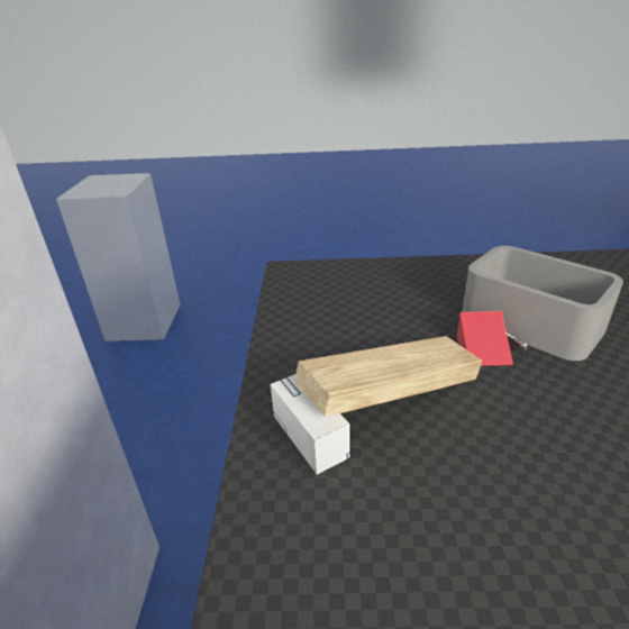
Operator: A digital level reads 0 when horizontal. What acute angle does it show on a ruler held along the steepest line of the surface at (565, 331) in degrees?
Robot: 90
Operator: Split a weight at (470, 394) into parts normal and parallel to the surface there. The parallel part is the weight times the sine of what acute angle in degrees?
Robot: 0
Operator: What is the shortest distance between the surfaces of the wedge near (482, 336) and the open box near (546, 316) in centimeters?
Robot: 0.6
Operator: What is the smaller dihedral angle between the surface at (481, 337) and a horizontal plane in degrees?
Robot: 33
